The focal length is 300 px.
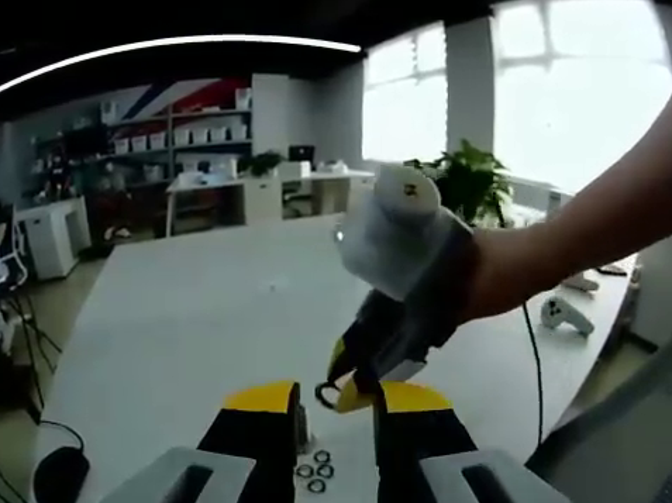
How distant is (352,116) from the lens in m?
4.440

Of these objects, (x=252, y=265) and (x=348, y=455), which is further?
(x=252, y=265)

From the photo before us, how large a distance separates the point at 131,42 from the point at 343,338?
5104 mm

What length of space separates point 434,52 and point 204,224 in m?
3.766

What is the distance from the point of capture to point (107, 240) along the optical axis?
10.463 feet

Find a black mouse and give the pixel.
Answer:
(64, 476)

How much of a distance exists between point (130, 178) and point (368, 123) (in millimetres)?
4068

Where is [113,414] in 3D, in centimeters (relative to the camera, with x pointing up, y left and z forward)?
(-22.7, 30.7, 28.0)

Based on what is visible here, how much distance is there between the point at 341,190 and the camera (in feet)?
11.718

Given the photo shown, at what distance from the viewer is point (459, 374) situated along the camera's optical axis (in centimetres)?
40.1

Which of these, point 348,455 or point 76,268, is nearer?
point 348,455

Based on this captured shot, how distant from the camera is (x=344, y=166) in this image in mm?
3736

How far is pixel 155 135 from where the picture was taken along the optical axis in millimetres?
4169

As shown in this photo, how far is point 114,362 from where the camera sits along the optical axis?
380 mm

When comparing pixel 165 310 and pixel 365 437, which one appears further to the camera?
pixel 165 310

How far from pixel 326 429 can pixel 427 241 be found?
0.908ft

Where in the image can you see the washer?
[326,395]

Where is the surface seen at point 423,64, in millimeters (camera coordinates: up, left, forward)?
(2281, -1071, 3012)

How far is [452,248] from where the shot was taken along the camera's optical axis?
0.555ft

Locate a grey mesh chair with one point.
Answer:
(665, 441)
